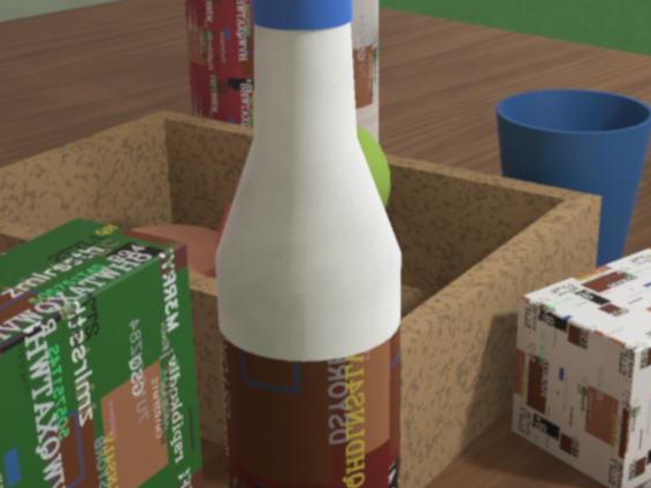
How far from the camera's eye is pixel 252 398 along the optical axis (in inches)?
14.76

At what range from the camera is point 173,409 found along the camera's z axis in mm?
312

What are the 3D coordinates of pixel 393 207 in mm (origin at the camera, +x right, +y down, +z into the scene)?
(39, -20, 665)

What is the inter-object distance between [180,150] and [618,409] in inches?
14.36

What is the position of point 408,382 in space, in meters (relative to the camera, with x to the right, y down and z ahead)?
(0.033, 0.055, 0.464)

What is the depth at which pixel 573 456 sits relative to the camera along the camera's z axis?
19.93 inches

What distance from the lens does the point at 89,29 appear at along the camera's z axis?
52.43 inches

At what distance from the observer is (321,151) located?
1.154ft

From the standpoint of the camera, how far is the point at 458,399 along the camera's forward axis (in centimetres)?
50.7

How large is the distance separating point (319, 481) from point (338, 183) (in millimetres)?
99

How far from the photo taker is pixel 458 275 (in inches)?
25.79

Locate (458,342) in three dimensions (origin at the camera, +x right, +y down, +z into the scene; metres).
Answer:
(0.056, 0.042, 0.495)

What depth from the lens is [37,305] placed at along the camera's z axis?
26.9cm

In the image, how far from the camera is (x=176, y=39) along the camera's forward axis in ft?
4.20
